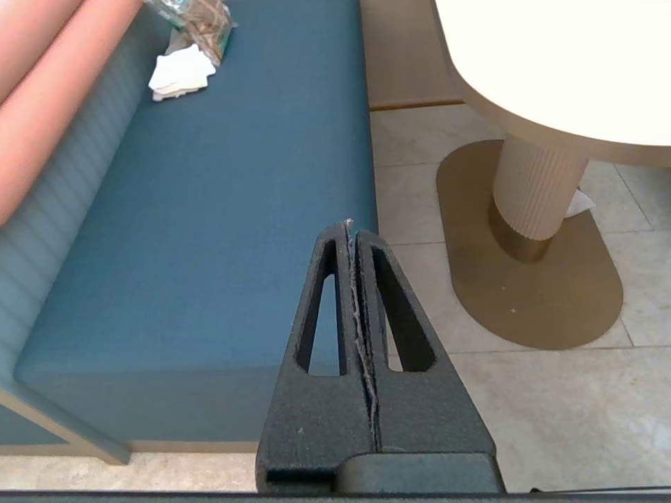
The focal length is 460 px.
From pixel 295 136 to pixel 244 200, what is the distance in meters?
0.185

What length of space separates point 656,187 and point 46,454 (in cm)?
162.2

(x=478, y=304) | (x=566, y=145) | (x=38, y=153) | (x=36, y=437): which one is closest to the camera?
(x=566, y=145)

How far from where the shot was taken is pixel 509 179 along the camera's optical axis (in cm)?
103.9

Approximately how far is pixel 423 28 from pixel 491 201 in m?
0.597

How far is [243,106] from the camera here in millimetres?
948

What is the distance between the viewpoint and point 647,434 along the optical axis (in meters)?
0.878

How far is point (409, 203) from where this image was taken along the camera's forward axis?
128.7 cm

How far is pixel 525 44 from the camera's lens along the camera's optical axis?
447mm

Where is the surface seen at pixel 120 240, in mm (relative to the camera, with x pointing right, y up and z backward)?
(-360, 18, -733)

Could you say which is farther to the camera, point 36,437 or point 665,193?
point 665,193

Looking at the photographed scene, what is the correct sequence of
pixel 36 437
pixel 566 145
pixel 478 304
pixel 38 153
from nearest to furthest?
pixel 566 145 < pixel 38 153 < pixel 36 437 < pixel 478 304

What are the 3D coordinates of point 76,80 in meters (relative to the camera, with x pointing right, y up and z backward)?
(-0.426, 0.282, -0.716)

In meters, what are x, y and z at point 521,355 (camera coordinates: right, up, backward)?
(0.395, -0.223, -0.988)

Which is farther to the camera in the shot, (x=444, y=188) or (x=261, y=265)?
(x=444, y=188)

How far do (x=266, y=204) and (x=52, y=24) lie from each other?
0.437 m

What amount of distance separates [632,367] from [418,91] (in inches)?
41.26

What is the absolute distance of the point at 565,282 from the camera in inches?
43.00

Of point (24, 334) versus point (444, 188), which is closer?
point (24, 334)

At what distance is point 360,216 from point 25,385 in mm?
569

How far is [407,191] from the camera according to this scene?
1.319 m

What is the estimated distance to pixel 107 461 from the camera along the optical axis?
2.893 ft

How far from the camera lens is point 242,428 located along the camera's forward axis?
31.24 inches
